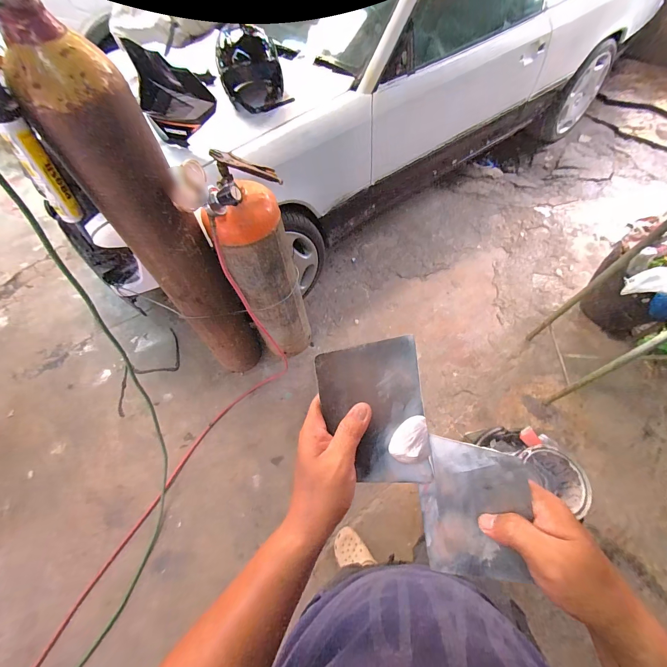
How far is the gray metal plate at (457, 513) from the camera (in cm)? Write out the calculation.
Edge pixels: (475, 445), (475, 576)
Actual size ≈ 12.1 cm
Size in pixels = 576 − 445 = 131 px
Focal length ≈ 310 px
Distance = focal length × actual size ÷ size in pixels = 310 × 12.1 ÷ 131 = 28.6 cm
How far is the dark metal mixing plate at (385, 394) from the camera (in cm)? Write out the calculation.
Edge pixels: (364, 343), (382, 482)
Actual size ≈ 13.5 cm
Size in pixels = √((382 − 364)² + (482 − 343)²) = 140 px
Distance = focal length × actual size ÷ size in pixels = 310 × 13.5 ÷ 140 = 29.9 cm
